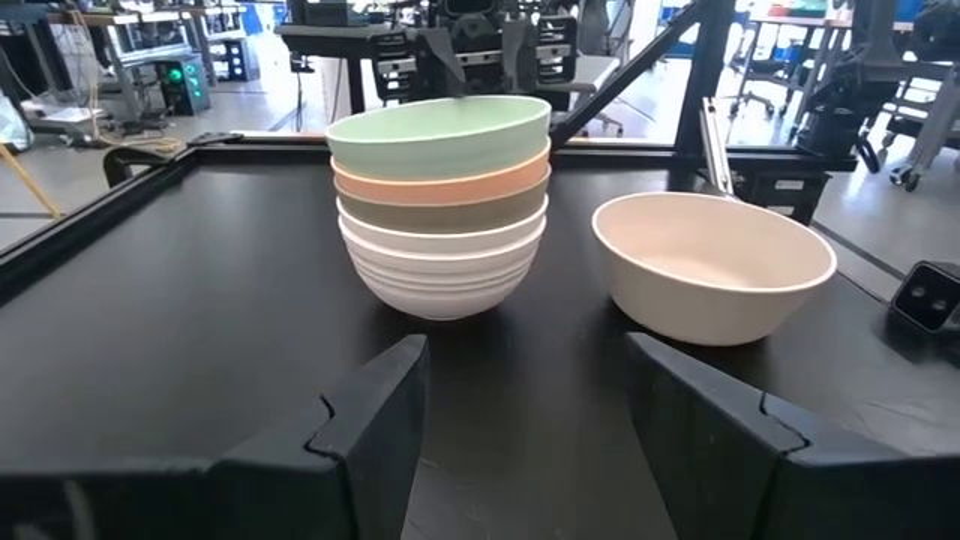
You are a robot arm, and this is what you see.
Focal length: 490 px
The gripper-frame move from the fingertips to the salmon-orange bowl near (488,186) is one centimetre left, zero centimetres up and twenty centimetres forward.
